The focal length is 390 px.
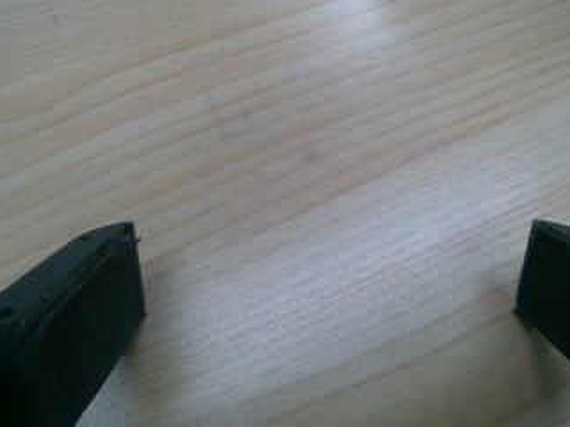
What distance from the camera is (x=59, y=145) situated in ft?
0.396

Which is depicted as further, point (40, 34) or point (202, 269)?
point (40, 34)

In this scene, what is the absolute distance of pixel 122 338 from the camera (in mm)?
81

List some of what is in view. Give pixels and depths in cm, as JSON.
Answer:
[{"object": "table", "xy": [285, 134], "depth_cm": 12.1}]

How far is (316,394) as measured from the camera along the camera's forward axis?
0.088 meters

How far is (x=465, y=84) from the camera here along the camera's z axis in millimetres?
128

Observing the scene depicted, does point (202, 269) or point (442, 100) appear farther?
point (442, 100)

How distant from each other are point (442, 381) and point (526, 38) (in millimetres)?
124

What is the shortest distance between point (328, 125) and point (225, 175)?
36 mm

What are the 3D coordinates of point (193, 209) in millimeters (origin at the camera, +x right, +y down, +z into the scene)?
(-26, -1, 110)

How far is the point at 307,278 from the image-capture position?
0.100 meters

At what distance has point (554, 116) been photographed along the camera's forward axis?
0.122 meters

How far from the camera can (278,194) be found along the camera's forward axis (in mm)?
111

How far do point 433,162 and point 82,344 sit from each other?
10.0 centimetres

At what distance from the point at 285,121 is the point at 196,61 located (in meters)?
0.041

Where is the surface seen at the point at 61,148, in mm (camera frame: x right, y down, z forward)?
(-69, -20, 120)

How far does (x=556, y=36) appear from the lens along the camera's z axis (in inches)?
5.42

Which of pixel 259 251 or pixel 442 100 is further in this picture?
pixel 442 100
